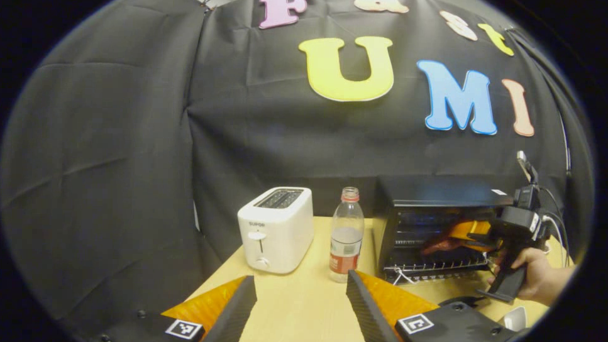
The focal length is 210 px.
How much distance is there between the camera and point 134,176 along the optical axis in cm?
46.9

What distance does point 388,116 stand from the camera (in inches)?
25.56

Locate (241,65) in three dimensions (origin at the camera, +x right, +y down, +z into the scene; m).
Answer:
(-0.243, -0.496, 0.685)

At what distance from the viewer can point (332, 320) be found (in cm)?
26.5

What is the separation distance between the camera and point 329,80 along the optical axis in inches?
25.76

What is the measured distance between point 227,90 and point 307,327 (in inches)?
34.20

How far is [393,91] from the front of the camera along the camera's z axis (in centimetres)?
62.7

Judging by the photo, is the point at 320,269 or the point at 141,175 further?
the point at 141,175

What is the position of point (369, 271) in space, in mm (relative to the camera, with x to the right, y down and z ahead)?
(161, 268, 408)

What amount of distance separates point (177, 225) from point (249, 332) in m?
0.55

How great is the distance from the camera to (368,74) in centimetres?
63.5

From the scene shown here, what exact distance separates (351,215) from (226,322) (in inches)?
12.35

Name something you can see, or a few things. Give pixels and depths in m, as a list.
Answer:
- table (300, 334): 0.233 m
- rack (437, 265): 0.337 m

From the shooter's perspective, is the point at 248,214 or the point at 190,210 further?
the point at 190,210

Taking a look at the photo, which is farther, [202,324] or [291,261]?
[291,261]

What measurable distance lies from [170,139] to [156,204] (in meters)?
0.27

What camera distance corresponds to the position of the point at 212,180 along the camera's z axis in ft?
2.49

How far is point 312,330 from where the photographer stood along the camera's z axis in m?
0.24
